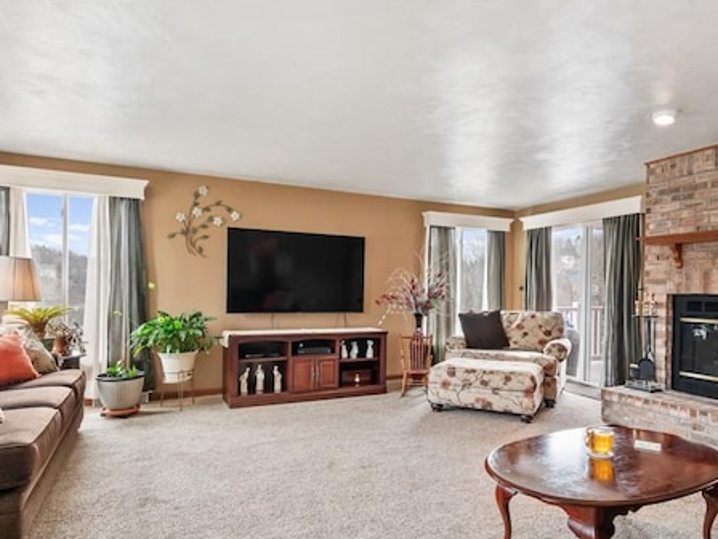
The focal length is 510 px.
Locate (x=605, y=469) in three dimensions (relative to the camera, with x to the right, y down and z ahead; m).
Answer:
(1.05, 0.85, 2.07)

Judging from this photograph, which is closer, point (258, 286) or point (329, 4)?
point (329, 4)

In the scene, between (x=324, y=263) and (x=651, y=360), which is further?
(x=324, y=263)

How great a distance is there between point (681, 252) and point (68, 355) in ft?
17.1

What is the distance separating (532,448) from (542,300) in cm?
444

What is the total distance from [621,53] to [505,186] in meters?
3.13

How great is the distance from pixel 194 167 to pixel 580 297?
472cm

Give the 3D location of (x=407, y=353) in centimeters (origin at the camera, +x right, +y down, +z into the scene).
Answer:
(58, 99, 585)

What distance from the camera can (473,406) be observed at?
180 inches

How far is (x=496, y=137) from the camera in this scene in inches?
153

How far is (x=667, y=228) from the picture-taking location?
4258mm

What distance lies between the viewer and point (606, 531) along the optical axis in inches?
69.3

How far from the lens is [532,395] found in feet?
14.2

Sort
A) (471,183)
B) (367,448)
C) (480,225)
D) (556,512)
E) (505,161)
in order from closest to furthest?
(556,512), (367,448), (505,161), (471,183), (480,225)

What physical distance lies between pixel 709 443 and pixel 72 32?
15.2 ft

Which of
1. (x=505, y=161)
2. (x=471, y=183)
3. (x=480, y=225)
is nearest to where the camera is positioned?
(x=505, y=161)

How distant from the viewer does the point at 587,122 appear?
3.49 m

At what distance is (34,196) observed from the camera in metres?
4.97

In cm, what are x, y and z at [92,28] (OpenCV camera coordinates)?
(-122, -110, 247)

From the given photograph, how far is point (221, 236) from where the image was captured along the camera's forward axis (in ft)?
18.1

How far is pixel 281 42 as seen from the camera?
254 cm

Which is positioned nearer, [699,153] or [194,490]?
[194,490]

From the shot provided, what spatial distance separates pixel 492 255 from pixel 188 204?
3965 mm
